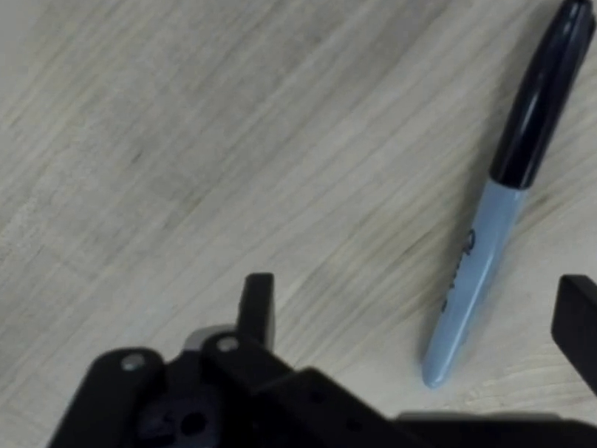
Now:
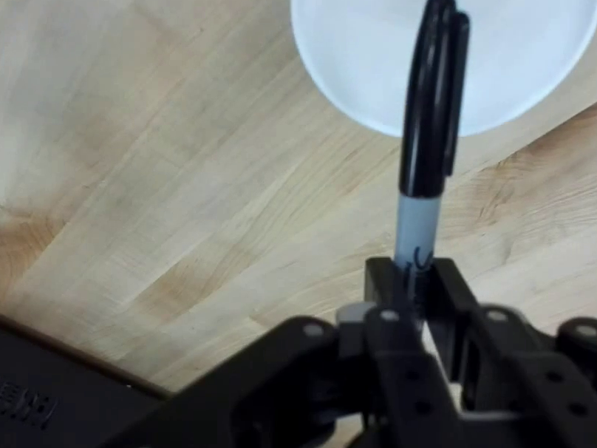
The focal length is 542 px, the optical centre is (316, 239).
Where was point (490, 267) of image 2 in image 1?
out of view
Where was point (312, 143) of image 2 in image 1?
[347, 221]
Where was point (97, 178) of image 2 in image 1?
out of view
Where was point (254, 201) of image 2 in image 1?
hidden
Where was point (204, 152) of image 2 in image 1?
[137, 247]
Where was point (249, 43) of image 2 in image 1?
[234, 8]
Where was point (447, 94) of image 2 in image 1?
moved
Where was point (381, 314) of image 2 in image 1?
on the gripper
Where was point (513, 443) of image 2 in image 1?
on the gripper
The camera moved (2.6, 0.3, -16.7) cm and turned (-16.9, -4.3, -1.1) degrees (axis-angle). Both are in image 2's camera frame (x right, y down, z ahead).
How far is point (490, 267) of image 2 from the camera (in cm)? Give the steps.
Match in image 1: out of view, so can't triangulate
Depth by eye ≈ 39.9 cm
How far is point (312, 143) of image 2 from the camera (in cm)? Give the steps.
Match in image 1: (347, 221)
Lens distortion: small
Corrected for the turn = (347, 221) rotated by (16.9, 4.3, 1.1) degrees = (393, 55)
Shift in y = 55 − 143 = -88 px
Pixels from centre = 55 − 239 = -184 px
Depth = (focal length × move down − pixels from centre × move ahead) / shift = (542 × 0.3 − (-184) × (-16.7)) / (-88) = (162.6 − 3072.8) / (-88) = -2910.2 / (-88) = 33.1 cm
